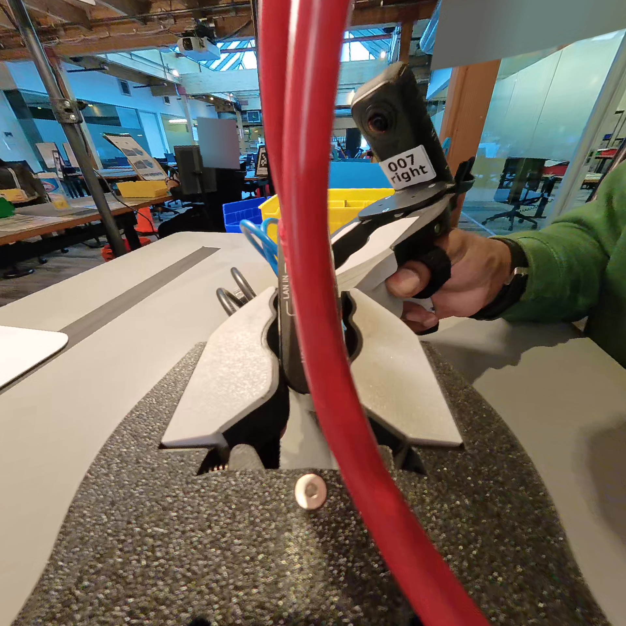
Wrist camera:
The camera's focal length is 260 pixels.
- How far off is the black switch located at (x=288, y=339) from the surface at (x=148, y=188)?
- roughly 264.4 centimeters
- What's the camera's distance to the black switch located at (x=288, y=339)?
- roughly 10.1 centimeters
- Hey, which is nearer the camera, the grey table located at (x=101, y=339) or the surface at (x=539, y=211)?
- the grey table located at (x=101, y=339)
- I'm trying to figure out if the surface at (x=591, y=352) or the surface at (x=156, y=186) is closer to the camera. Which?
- the surface at (x=591, y=352)
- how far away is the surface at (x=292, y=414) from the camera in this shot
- roughly 21.5 centimeters
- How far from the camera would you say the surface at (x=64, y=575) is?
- roughly 4.3 centimeters
